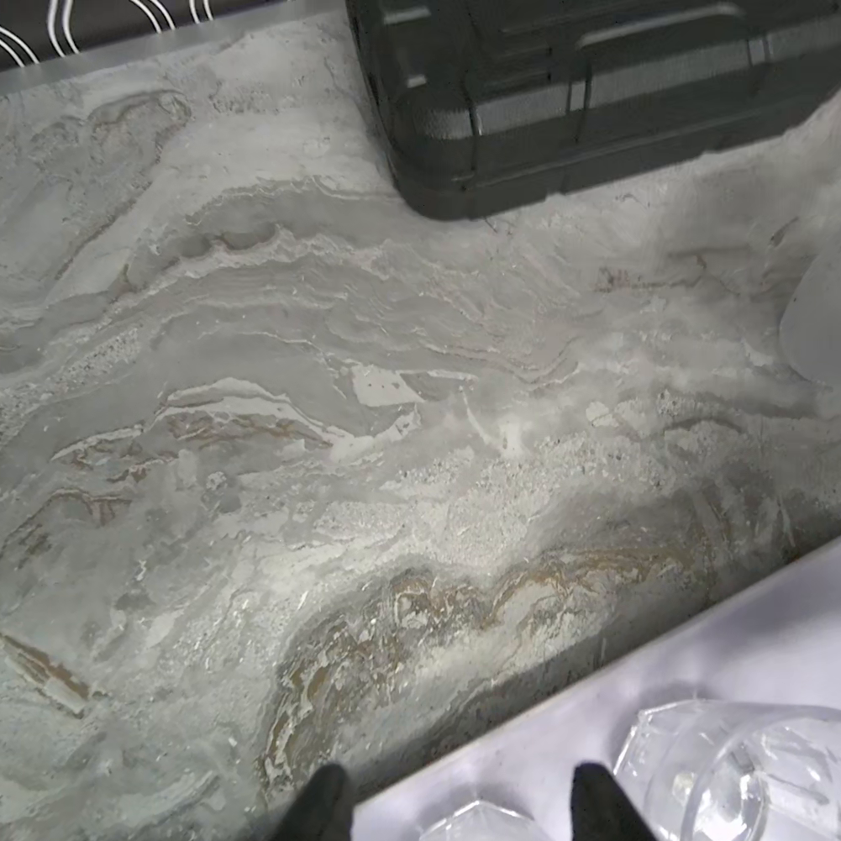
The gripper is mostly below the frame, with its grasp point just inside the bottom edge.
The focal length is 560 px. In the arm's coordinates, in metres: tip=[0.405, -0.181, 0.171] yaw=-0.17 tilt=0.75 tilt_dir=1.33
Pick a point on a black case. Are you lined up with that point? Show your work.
Black case: at (531, 99)
Going straight down, the gripper lands at: (446, 706)
Error right in the picture ≈ 0.035 m
Error up in the picture ≈ 0.233 m
Picture right, in the arm's axes = (cos(yaw), sin(yaw)) = (cos(-0.17), sin(-0.17)) = (0.986, -0.169)
Picture up, in the arm's axes = (-sin(yaw), cos(yaw)) = (0.169, 0.986)
Move = error right · picture right + error up · picture up = 0.035 · (0.986, -0.169) + 0.233 · (0.169, 0.986) = (0.074, 0.224) m
Target = tip + move = (0.405, -0.181) + (0.074, 0.224) = (0.479, 0.043) m
Distance to move = √(0.074² + 0.224²) = 0.236 m
Lined up (within 0.02 m)? 0.236 ≥ 0.02, so no
